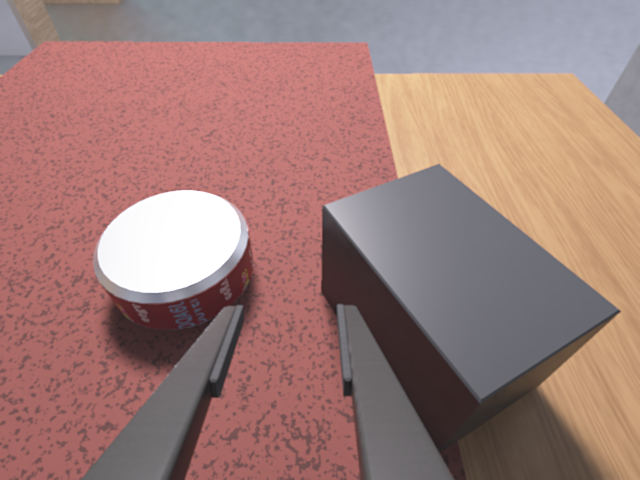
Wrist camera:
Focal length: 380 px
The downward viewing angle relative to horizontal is 48 deg.
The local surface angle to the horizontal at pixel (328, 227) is 90 deg.
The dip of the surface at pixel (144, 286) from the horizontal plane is 1 deg.
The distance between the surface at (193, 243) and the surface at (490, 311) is 15 centimetres.
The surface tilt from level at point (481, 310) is 0 deg.
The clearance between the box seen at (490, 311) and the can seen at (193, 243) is 4 centimetres.
